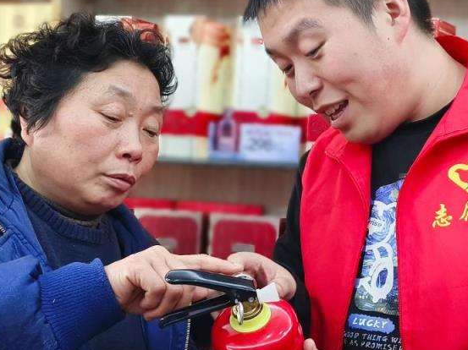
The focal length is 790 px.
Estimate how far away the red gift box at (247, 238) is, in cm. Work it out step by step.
Edges: (207, 235), (276, 237)
Physical span ~ 19.4 cm
Apparent span = sqrt((276 - 207)**2 + (237 - 235)**2) = 69 px
Distance = focal length * physical span / apparent span = 790 * 19.4 / 69 = 222.1 cm
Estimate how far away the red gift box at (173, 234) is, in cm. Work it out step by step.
Edges: (134, 213), (203, 216)
Physical span ~ 19.6 cm
Apparent span = sqrt((203 - 134)**2 + (216 - 213)**2) = 69 px
Distance = focal length * physical span / apparent span = 790 * 19.6 / 69 = 224.4 cm
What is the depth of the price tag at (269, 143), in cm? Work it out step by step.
Edges: (238, 141), (301, 144)
Physical span ~ 17.9 cm
Apparent span = sqrt((301 - 238)**2 + (144 - 141)**2) = 63 px
Distance = focal length * physical span / apparent span = 790 * 17.9 / 63 = 224.5 cm
